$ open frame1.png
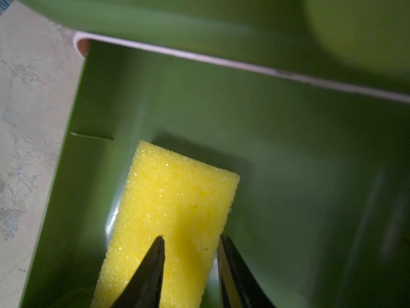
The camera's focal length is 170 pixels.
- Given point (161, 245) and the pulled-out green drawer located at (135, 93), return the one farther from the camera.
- The pulled-out green drawer located at (135, 93)
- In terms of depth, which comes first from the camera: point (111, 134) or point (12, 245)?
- Point (111, 134)
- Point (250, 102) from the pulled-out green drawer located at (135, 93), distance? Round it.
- 8 cm
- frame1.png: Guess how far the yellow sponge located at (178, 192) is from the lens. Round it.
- 11 cm
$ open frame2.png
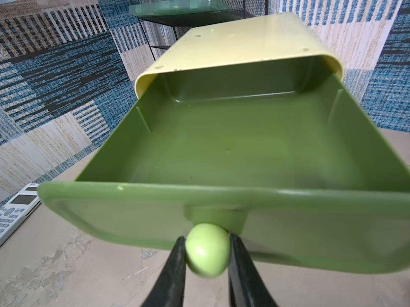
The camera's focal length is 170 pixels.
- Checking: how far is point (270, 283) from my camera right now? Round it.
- 22 cm
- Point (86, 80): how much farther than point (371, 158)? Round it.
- 42 cm
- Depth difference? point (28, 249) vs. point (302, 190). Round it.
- 25 cm
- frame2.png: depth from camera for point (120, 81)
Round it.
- 59 cm
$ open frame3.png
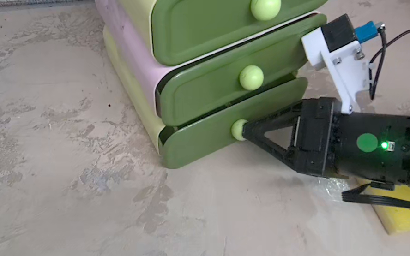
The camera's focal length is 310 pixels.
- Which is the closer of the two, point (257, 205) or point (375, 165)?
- Point (375, 165)
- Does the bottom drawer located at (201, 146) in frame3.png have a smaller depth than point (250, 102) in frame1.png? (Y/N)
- N
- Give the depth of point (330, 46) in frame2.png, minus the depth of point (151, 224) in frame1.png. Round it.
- 28 cm
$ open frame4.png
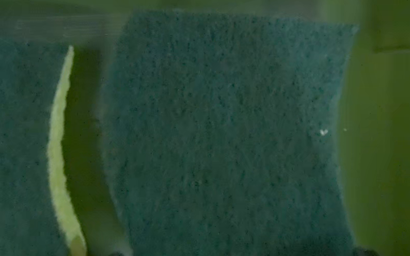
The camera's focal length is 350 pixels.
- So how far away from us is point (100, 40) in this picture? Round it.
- 12 cm
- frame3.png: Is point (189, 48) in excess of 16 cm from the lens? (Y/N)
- Y
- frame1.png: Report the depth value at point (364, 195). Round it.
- 11 cm
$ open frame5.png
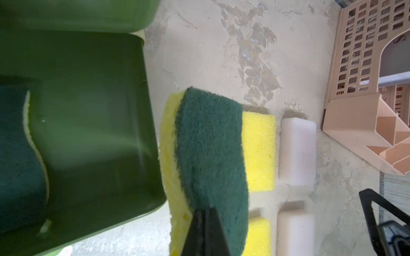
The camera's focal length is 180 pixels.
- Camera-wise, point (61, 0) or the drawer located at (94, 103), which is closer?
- Point (61, 0)
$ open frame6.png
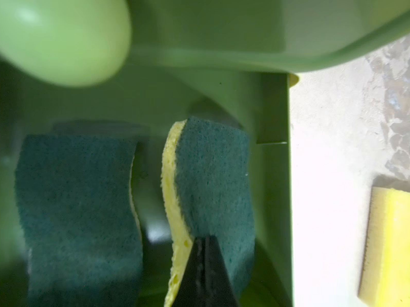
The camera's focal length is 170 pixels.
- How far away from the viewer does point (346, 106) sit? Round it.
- 18 cm
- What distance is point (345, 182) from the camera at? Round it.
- 18 cm
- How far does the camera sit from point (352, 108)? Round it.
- 18 cm
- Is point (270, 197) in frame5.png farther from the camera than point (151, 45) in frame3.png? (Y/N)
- Y
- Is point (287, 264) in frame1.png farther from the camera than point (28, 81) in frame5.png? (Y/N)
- N
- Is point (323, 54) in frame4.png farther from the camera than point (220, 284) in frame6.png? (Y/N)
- Y
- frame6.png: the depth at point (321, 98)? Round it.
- 17 cm
